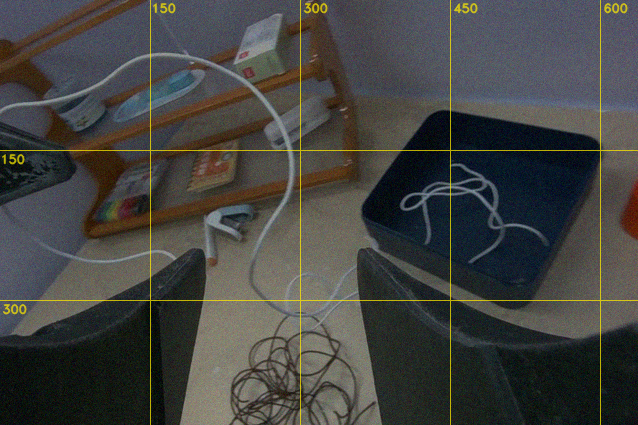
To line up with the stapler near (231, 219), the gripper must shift left.
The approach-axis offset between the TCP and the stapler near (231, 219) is 10.8 in.
